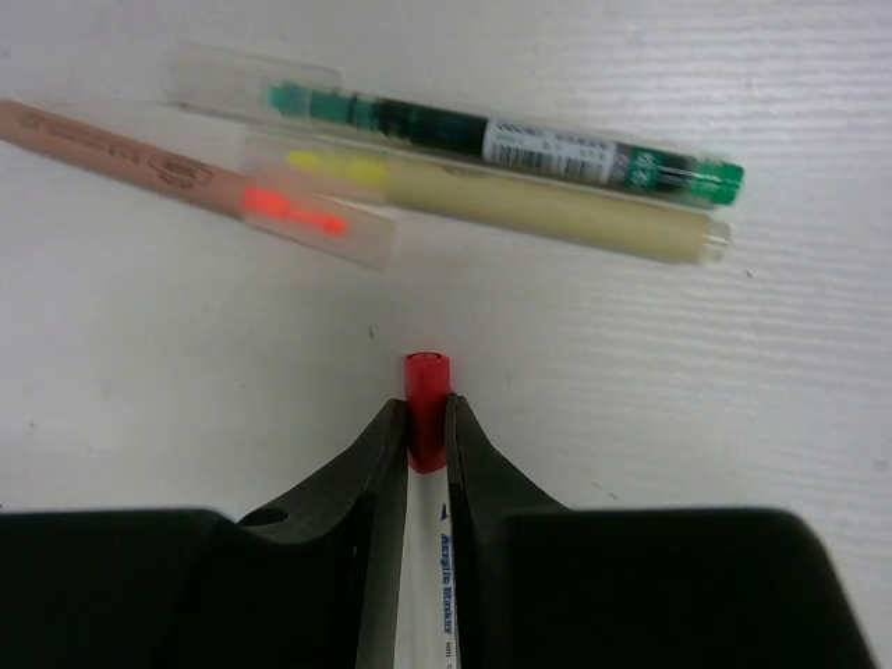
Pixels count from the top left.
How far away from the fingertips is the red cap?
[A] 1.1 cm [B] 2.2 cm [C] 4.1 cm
A
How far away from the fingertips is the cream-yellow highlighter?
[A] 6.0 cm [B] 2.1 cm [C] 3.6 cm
A
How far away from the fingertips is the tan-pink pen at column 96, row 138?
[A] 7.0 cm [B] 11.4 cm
B
